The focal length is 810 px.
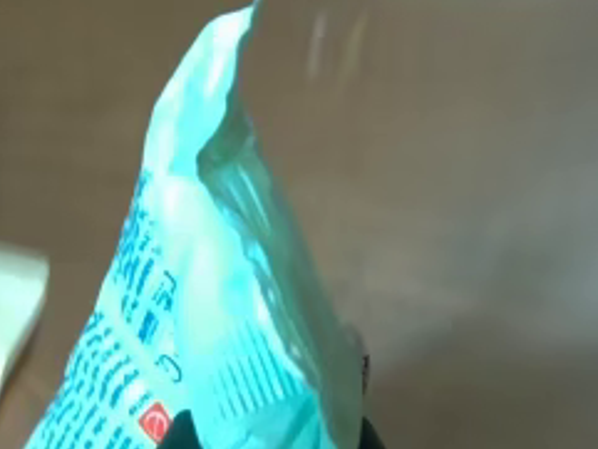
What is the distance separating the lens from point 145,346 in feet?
0.327

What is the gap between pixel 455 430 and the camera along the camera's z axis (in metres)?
0.269

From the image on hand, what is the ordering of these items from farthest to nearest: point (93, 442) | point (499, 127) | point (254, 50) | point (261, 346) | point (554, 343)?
1. point (254, 50)
2. point (499, 127)
3. point (554, 343)
4. point (93, 442)
5. point (261, 346)

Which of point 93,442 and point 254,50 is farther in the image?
point 254,50

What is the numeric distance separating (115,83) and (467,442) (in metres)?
0.209

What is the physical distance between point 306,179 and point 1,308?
144 mm

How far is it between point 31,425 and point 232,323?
27.7 centimetres

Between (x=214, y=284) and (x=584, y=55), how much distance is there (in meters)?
0.229

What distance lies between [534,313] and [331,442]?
204 millimetres

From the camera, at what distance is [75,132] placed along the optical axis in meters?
0.355

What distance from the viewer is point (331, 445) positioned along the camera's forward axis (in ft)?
0.252

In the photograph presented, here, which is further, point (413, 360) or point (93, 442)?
point (413, 360)

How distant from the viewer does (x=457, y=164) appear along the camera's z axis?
0.286 m

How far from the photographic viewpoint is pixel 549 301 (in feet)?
0.872

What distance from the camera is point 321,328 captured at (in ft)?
0.280

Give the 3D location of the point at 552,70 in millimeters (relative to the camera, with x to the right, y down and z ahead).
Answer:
(89, -54, 280)

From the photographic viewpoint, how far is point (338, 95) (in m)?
0.309

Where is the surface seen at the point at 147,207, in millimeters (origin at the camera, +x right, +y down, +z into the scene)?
(-18, -2, 94)

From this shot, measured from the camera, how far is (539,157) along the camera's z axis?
27.6cm

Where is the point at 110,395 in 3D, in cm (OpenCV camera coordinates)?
(-2.5, 2.3, 10.9)

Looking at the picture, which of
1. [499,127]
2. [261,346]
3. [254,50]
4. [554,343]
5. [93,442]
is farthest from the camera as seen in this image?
[254,50]

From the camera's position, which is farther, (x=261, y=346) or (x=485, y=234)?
(x=485, y=234)
